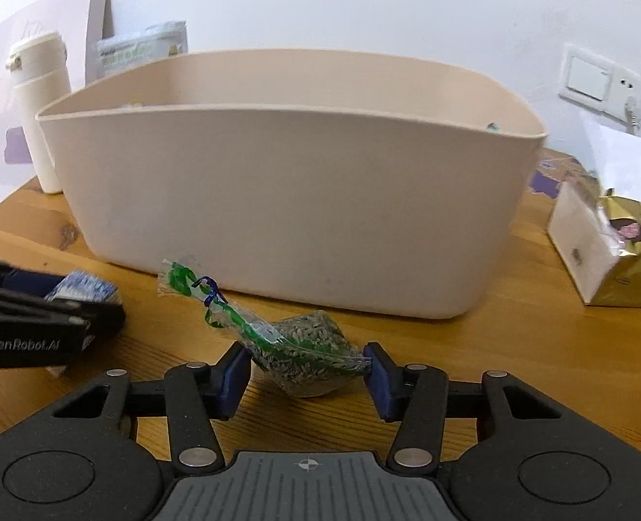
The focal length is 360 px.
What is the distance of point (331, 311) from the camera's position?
210 mm

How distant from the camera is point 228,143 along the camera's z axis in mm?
138

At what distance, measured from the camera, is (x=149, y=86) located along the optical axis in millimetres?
281

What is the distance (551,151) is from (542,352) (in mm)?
418

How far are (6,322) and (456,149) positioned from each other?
17.2cm

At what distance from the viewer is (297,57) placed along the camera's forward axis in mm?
291

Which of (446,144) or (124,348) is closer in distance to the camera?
(446,144)

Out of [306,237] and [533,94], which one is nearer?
[306,237]

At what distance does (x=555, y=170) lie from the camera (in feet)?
1.327

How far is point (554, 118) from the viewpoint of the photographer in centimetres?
45.4

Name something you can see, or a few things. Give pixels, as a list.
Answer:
- gold-wrapped box [628, 260]

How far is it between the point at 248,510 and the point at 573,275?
28.5 cm

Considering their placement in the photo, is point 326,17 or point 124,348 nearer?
point 124,348

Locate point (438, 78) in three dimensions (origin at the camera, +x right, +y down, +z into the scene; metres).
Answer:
(0.102, -0.156, 0.275)

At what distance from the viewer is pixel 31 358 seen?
10.0 cm

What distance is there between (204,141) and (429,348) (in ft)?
0.504

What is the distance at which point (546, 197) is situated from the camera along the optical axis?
341mm

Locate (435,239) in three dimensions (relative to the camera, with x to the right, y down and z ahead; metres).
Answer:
(0.050, -0.009, 0.156)
